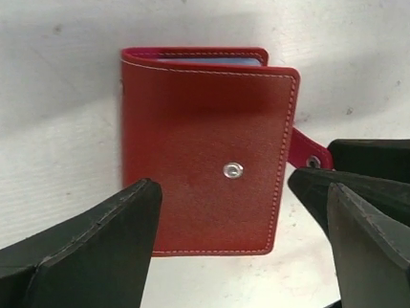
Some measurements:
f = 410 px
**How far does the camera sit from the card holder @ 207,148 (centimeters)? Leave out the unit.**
19.2

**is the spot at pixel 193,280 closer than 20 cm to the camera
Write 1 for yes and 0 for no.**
0

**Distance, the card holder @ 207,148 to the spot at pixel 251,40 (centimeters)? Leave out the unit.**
6.3

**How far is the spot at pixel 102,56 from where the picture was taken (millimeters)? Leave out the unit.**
184

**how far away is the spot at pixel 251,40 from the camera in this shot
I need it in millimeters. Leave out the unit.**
210

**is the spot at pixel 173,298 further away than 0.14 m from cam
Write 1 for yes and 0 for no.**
1

